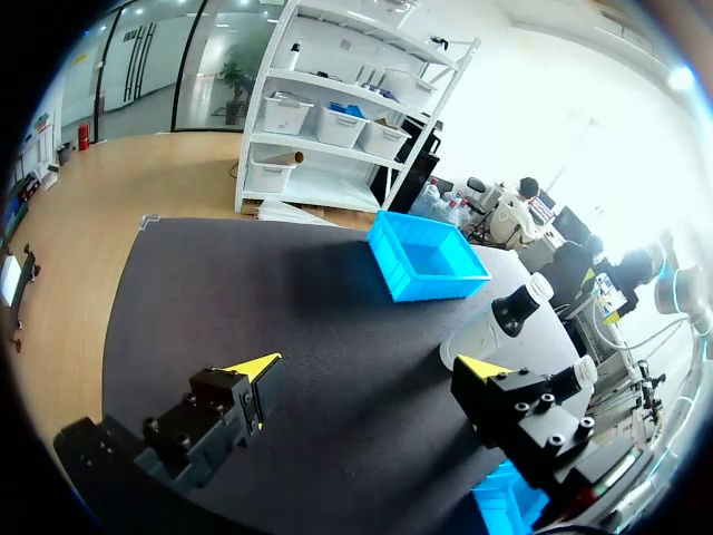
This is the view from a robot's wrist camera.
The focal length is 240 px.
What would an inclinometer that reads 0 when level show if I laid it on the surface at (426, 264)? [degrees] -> 1
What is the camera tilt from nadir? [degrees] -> 48
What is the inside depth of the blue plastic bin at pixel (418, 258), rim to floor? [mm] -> 66
